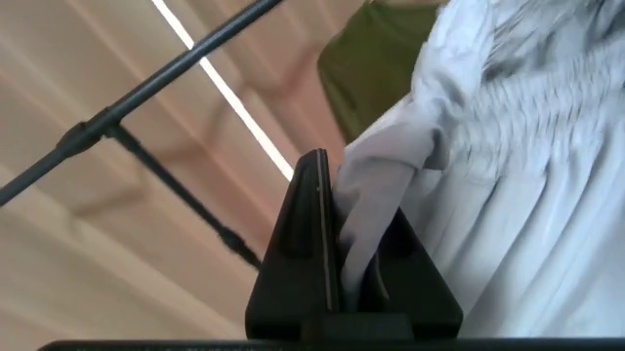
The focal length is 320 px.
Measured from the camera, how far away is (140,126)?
618 mm

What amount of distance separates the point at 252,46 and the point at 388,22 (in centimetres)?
27.4

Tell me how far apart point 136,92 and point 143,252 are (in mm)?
430

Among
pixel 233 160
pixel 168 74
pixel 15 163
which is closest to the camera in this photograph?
pixel 168 74

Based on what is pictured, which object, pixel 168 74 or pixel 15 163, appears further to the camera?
pixel 15 163

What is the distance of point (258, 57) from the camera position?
66.0 centimetres

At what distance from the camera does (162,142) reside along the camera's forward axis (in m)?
0.652

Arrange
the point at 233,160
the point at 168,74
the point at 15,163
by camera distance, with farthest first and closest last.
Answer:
1. the point at 233,160
2. the point at 15,163
3. the point at 168,74

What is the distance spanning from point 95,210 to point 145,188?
0.105 metres

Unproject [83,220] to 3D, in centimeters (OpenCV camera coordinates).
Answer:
(-44.8, 8.9, 62.8)

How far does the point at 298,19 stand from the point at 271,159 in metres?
0.294

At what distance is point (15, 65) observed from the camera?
48.9cm

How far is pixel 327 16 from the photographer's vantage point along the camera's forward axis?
66.1cm

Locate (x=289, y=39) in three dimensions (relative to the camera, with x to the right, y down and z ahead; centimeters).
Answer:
(-4.1, -27.2, 63.6)

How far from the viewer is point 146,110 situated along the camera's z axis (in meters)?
0.627

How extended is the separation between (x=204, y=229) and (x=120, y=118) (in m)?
0.452

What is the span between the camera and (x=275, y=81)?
0.692 metres

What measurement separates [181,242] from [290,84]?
0.463 meters

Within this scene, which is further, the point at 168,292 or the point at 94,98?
the point at 168,292

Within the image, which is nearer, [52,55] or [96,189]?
[52,55]

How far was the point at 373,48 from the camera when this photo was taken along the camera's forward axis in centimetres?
55.9

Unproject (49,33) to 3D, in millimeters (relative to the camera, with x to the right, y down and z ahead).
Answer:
(-411, -225, 501)

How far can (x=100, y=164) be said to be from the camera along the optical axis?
2.084 ft
